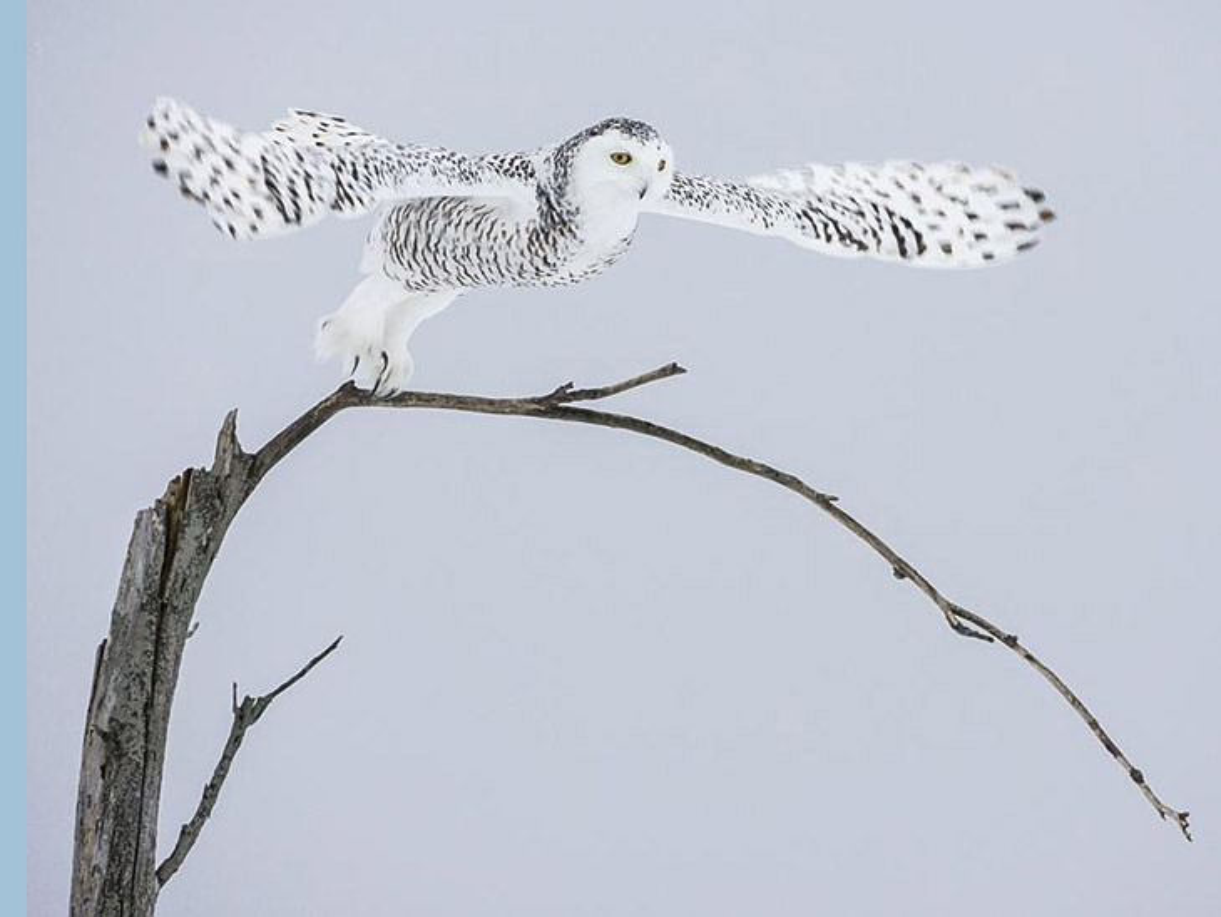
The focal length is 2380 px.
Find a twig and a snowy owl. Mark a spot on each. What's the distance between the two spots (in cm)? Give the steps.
Twig: pixel (726, 457), depth ≈ 349.7 cm
Snowy owl: pixel (549, 213), depth ≈ 341.3 cm
Gap across the image ≈ 43.5 cm
Depth gap = 349.7 − 341.3 = 8.4 cm
Total distance = √(gap across the image² + depth gap²) = √(43.5² + 8.4²) = 44.3 cm
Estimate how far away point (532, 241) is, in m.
3.451
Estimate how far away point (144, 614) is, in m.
3.420
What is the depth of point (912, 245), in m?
3.654
